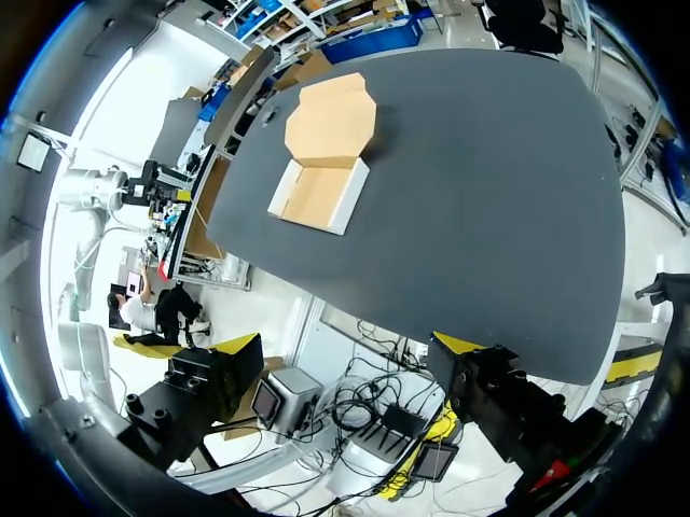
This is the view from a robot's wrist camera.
The z-distance from the camera to the spot at (x=252, y=391) is 1130 mm.
Of the spot at (x=314, y=413) and the spot at (x=385, y=252), the camera is closer to the spot at (x=385, y=252).
The straight-line distance between the spot at (x=291, y=124) and the spot at (x=314, y=413) is 1282 mm.
The spot at (x=492, y=110) and the spot at (x=538, y=238) differ in depth, and the closer of them is the spot at (x=538, y=238).
The picture puts the spot at (x=291, y=124) at a depth of 466 mm.
The estimated depth of the spot at (x=281, y=82) from the camera is 1718 mm.
